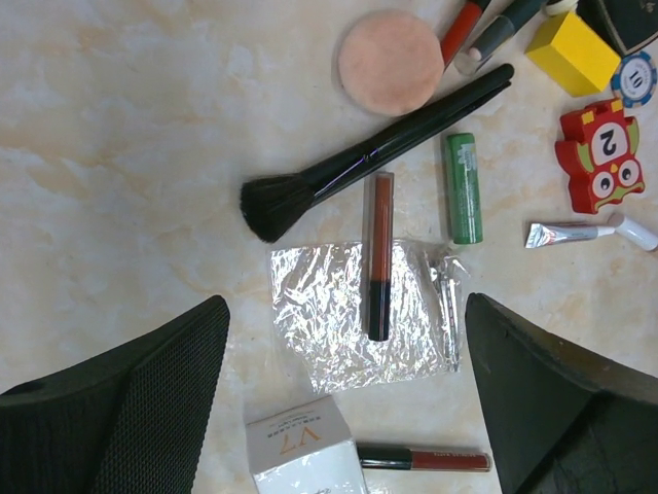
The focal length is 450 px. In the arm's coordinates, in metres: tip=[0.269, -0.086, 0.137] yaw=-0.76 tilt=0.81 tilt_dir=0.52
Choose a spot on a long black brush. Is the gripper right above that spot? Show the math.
Long black brush: at (280, 196)
Going straight down, the gripper lands at: (287, 260)
Gap right in the picture ≈ -0.006 m
Gap up in the picture ≈ 0.037 m
Picture right, in the arm's axes = (cos(yaw), sin(yaw)) = (cos(-0.76), sin(-0.76)) = (0.725, -0.689)
Picture up, in the arm's axes = (-sin(yaw), cos(yaw)) = (0.689, 0.725)
Move = gap right × picture right + gap up × picture up = -0.006 × (0.725, -0.689) + 0.037 × (0.689, 0.725) = (0.021, 0.031) m
Target = tip + move = (0.269, -0.086) + (0.021, 0.031) = (0.290, -0.055) m
Length of the move = √(0.021² + 0.031²) = 0.037 m
Lined up (within 0.02 m)? 0.037 ≥ 0.02, so no
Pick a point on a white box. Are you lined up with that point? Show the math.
White box: at (304, 462)
Going straight down, the gripper lands at: (287, 260)
Gap right in the picture ≈ 0.000 m
Gap up in the picture ≈ -0.103 m
Picture right, in the arm's axes = (cos(yaw), sin(yaw)) = (cos(-0.76), sin(-0.76)) = (0.725, -0.689)
Picture up, in the arm's axes = (-sin(yaw), cos(yaw)) = (0.689, 0.725)
Move = gap right × picture right + gap up × picture up = 0.000 × (0.725, -0.689) + (-0.103) × (0.689, 0.725) = (-0.071, -0.075) m
Target = tip + move = (0.269, -0.086) + (-0.071, -0.075) = (0.198, -0.161) m
Length of the move = √((-0.071)² + (-0.075)²) = 0.103 m
Lined up (within 0.02 m)? 0.103 ≥ 0.02, so no
